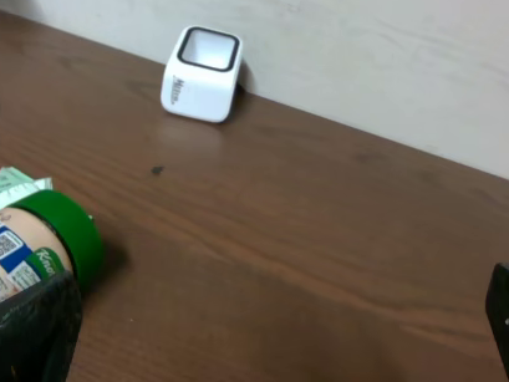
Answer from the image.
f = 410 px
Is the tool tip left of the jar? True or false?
false
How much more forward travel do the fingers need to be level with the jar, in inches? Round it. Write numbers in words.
four inches
